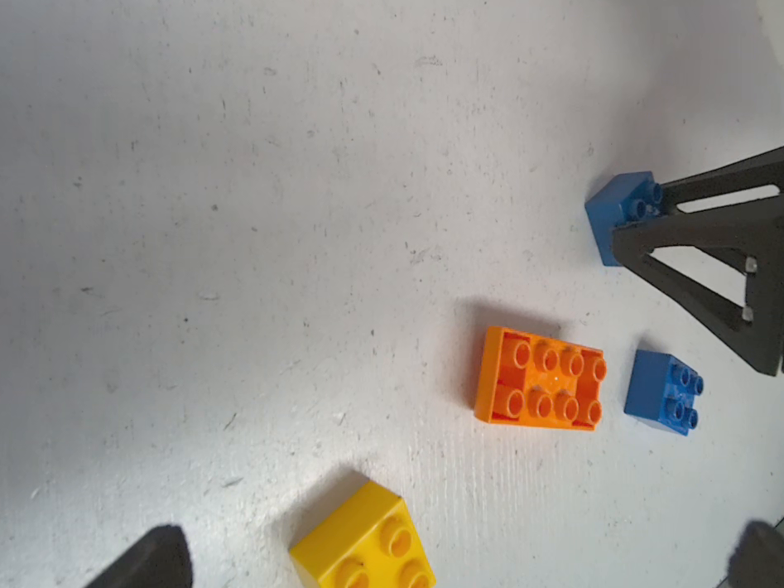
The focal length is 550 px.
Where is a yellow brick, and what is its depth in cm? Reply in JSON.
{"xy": [363, 566], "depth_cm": 16.2}
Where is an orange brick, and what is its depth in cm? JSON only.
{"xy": [541, 377], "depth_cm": 22.1}
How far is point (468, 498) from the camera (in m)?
0.215
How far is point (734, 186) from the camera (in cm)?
24.5
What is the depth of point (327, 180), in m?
0.179
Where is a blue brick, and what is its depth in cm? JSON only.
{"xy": [667, 383], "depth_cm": 27.7}
